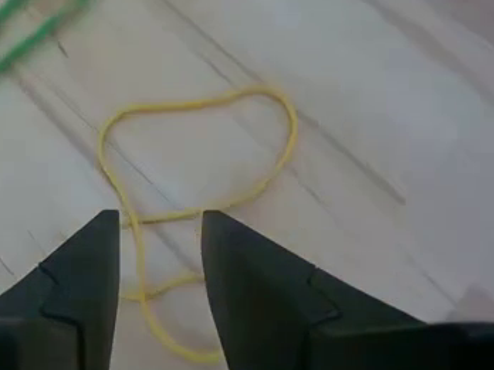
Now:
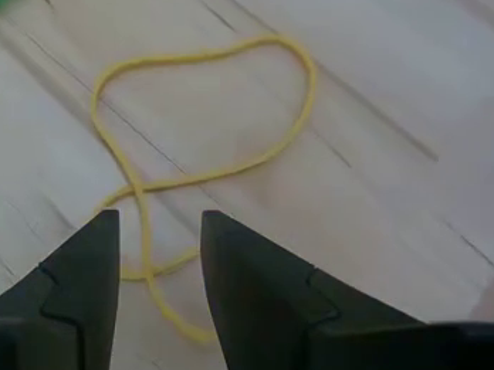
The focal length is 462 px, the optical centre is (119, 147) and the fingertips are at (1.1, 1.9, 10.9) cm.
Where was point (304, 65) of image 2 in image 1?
[287, 113]
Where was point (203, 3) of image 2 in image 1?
[201, 56]
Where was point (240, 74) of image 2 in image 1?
[230, 121]
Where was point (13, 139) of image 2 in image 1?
[30, 174]
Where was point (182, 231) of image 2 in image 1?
[172, 257]
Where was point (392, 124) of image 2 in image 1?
[364, 167]
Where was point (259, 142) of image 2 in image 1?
[244, 180]
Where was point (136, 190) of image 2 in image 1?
[134, 221]
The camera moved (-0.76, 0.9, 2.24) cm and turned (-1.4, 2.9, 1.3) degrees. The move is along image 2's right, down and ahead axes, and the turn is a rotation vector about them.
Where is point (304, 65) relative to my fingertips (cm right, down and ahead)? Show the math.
Same point in image 1: (287, 113)
Lens distortion: small
Without the rotation = (287, 113) rotated by (1.4, -2.9, -1.3) degrees = (260, 99)
Disparity in x = 260 - 304 = -44 px
Pixels from centre = 260 - 119 = 141 px
Depth = (focal length * move right - pixels from centre * move ahead) / disparity = (462 * (-0.76) - 141 * 2.24) / (-44) = (-351.12 - 315.84) / (-44) = -666.96 / (-44) = 15.2 cm
Right of the camera = (x - centre x) * depth / focal length = (304 - 119) * 15.2 / 462 = 6.1 cm
Down from the camera = (y - centre y) * depth / focal length = (65 - 147) * 15.2 / 462 = -2.7 cm
Offset = (right, down, depth) - fingertips = (6.1, -2.7, 15.2) - (1.1, 1.9, 10.9) = (5.0, -4.6, 4.3) cm
Between the fingers? no
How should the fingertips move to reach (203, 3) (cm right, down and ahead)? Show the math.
Same point in image 1: (201, 56)
Lens distortion: small
Without the rotation = (201, 56) rotated by (1.4, -2.9, -1.3) degrees = (175, 43)
Disparity in y = 43 - 3 = 40 px
Pixels from centre = 43 - 147 = -104 px
Depth = (focal length * move down - pixels from centre * move ahead) / disparity = (462 * 0.9 - (-104) * 2.24) / 40 = (415.8 - (-232.96)) / 40 = 648.76 / 40 = 16.2 cm
Right of the camera = (x - centre x) * depth / focal length = (203 - 119) * 16.2 / 462 = 2.9 cm
Down from the camera = (y - centre y) * depth / focal length = (3 - 147) * 16.2 / 462 = -5.0 cm
Offset = (right, down, depth) - fingertips = (2.9, -5.0, 16.2) - (1.1, 1.9, 10.9) = (1.8, -6.9, 5.3) cm
Between the fingers? no
